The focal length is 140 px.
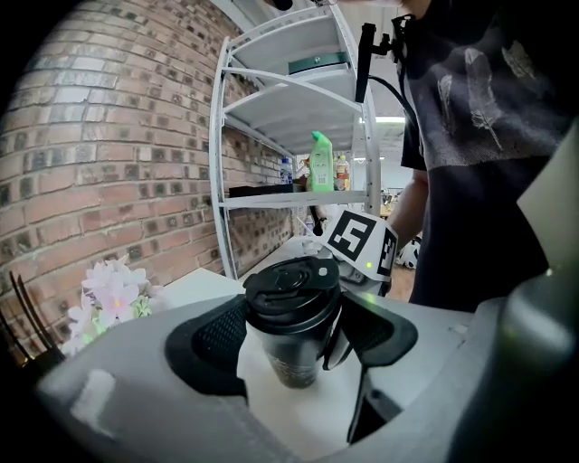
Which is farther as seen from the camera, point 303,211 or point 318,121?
point 303,211

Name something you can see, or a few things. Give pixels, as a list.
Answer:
- green light [368,265]

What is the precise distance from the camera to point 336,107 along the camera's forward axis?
1.528 feet

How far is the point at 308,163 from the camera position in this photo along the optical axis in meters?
0.61

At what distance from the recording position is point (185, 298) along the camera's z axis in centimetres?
32.0

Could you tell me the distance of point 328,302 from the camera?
9.1cm

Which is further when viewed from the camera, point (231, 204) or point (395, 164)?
point (395, 164)

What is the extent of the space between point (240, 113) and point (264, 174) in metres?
0.46

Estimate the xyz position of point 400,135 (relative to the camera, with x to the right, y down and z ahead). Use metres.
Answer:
(3.234, -2.805, 2.950)

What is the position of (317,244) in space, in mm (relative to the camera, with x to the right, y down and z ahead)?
(170, 101, 873)

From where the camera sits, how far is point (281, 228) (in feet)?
4.00

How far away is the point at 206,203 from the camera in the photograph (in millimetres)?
534

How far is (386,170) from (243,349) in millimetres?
5955

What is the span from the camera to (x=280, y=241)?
1199 mm

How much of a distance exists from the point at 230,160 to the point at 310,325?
0.77 m

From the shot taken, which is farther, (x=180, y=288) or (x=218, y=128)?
(x=218, y=128)

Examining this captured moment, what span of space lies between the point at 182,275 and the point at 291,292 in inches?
21.75

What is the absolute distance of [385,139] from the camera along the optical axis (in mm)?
3540
